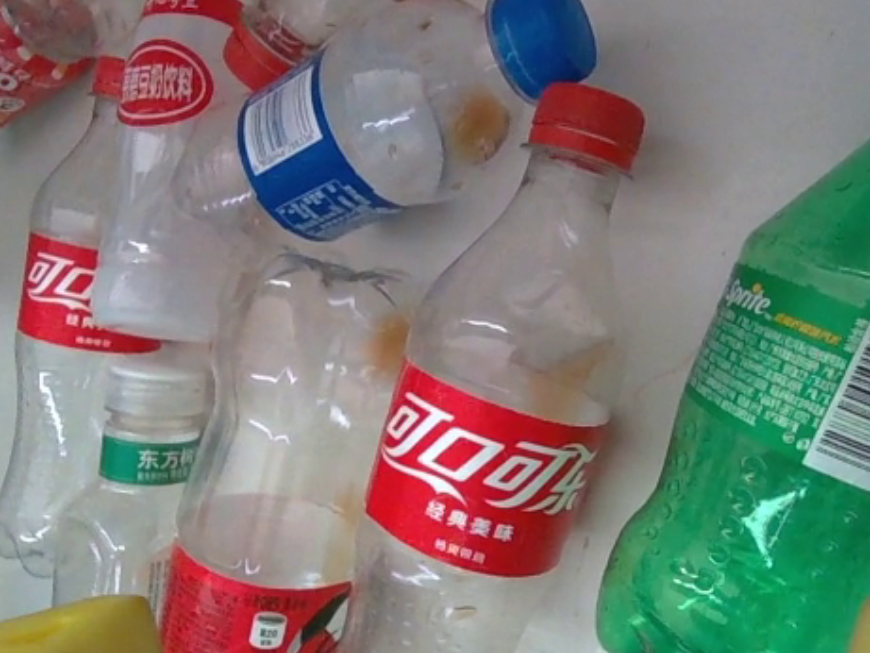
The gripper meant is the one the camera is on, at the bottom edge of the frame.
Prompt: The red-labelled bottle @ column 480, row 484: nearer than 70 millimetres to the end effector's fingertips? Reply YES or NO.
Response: NO

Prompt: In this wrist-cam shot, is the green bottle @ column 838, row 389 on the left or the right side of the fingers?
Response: right

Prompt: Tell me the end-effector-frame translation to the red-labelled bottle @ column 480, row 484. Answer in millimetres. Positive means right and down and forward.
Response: -6, 40, 89

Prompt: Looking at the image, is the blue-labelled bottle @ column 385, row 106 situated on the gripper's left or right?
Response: left

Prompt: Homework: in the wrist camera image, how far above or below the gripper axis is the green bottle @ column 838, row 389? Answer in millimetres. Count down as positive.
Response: -7

